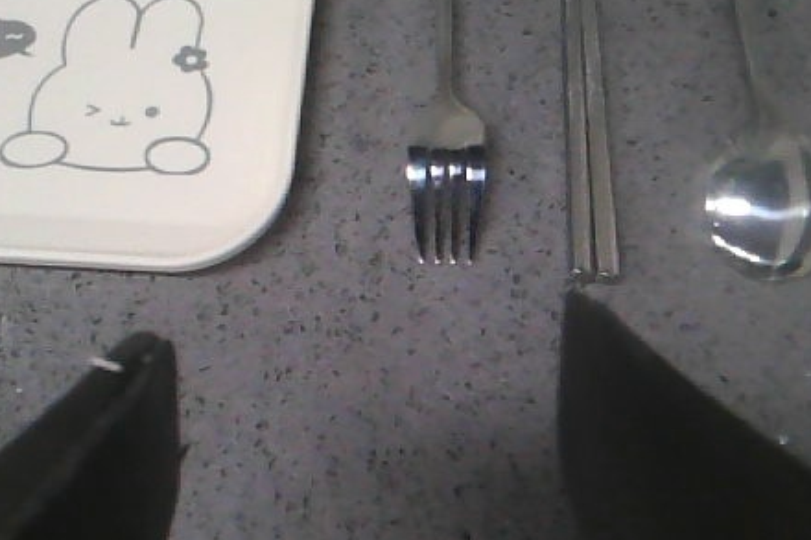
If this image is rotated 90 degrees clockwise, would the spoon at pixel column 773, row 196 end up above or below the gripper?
below
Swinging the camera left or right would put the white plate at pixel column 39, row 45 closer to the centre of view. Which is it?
left
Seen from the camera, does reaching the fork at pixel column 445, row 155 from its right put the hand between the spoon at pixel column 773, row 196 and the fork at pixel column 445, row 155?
yes
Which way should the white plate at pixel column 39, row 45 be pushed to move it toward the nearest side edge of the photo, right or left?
left
